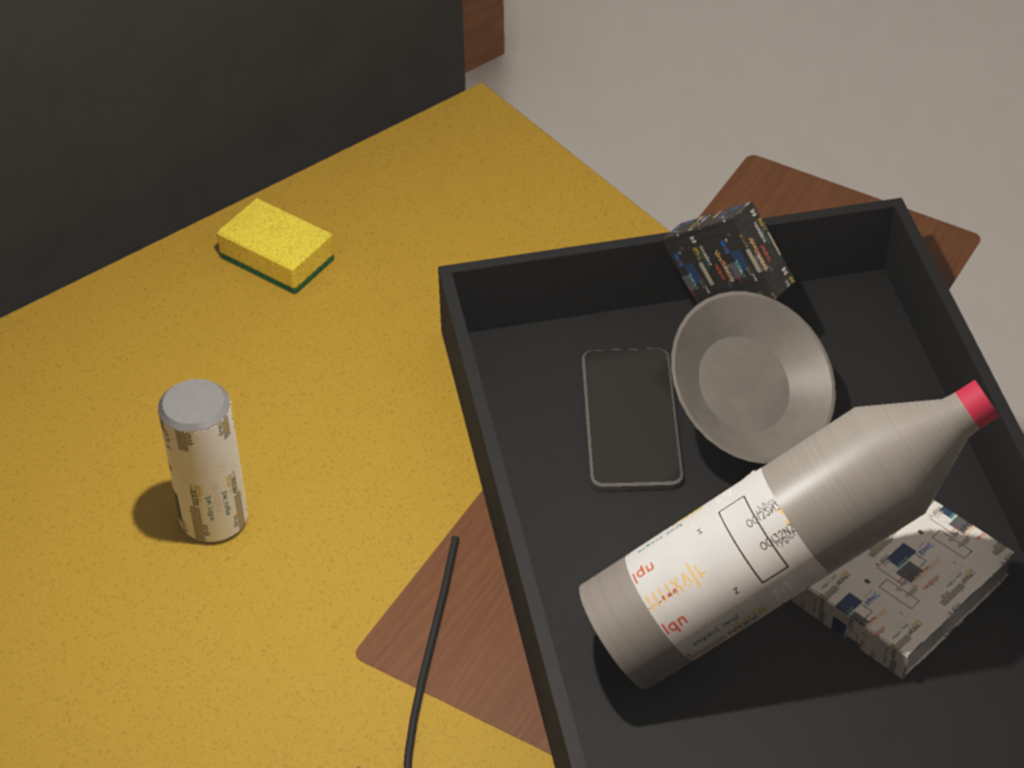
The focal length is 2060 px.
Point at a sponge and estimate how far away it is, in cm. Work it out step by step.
Pixel: (275, 245)
Edge pixels: (228, 222), (322, 268)
Size in the image = sqrt((322 - 228)**2 + (268 - 222)**2) = 105 px
Real size ~ 9.3 cm
Depth = focal length * real size / size in the image = 2060 * 9.3 / 105 = 182.5 cm
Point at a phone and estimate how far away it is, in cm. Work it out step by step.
Pixel: (631, 420)
Edge pixels: (586, 422), (675, 416)
Size in the image = sqrt((675 - 586)**2 + (422 - 416)**2) = 89 px
Real size ~ 7.2 cm
Depth = focal length * real size / size in the image = 2060 * 7.2 / 89 = 166.7 cm
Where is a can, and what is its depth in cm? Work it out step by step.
Pixel: (203, 459)
Edge pixels: (169, 466), (238, 454)
Size in the image = sqrt((238 - 169)**2 + (466 - 454)**2) = 70 px
Real size ~ 5.2 cm
Depth = focal length * real size / size in the image = 2060 * 5.2 / 70 = 153.0 cm
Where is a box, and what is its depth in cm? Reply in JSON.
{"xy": [728, 254], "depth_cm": 164.8}
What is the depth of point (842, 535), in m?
1.400
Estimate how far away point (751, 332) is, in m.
1.643
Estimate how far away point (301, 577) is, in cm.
156.5
